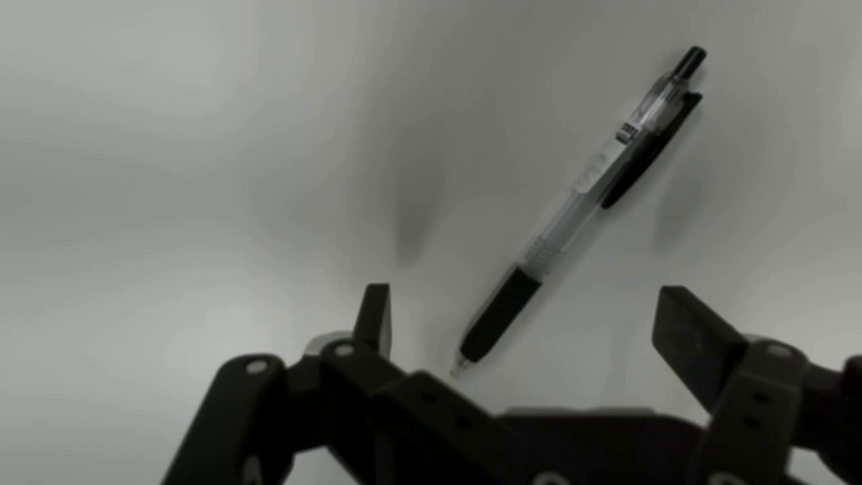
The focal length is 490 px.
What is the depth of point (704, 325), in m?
0.132
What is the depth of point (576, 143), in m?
0.162
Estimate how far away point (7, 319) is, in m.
0.169
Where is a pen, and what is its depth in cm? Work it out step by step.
Position in the image: (627, 155)
Edges: (453, 364), (689, 80)
Size in pixels = √((689 − 453)² + (364 − 80)²) = 369 px
True size ≈ 12.7 cm
Depth = focal length × true size / size in pixels = 490 × 12.7 / 369 = 16.9 cm
